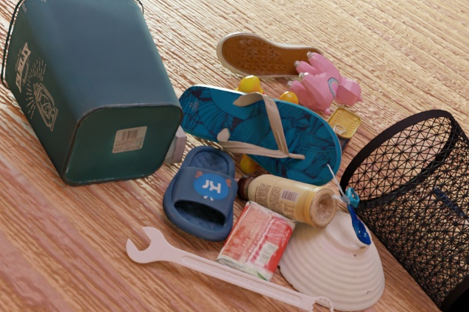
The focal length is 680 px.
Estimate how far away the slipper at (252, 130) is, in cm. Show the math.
Opposite edges: (181, 107), (341, 153)
Real size across the view ~ 25.5 cm
Size in pixels = sqrt((341 - 181)**2 + (153 - 107)**2) = 166 px
Distance from the camera = focal length * real size / size in pixels = 680 * 25.5 / 166 = 104.5 cm
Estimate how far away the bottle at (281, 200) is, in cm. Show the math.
Opposite edges: (238, 190), (337, 209)
Real size across the view ~ 14.6 cm
Size in pixels = sqrt((337 - 238)**2 + (209 - 190)**2) = 101 px
Distance from the camera = focal length * real size / size in pixels = 680 * 14.6 / 101 = 98.3 cm
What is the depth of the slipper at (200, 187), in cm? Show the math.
Opposite edges: (201, 146), (201, 239)
Real size across the view ~ 13.5 cm
Size in pixels = 239 - 146 = 93 px
Distance from the camera = focal length * real size / size in pixels = 680 * 13.5 / 93 = 98.7 cm
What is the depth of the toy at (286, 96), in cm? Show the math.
Opposite edges: (288, 91), (242, 171)
Real size across the view ~ 15.1 cm
Size in pixels = sqrt((288 - 242)**2 + (171 - 91)**2) = 92 px
Distance from the camera = focal length * real size / size in pixels = 680 * 15.1 / 92 = 111.6 cm
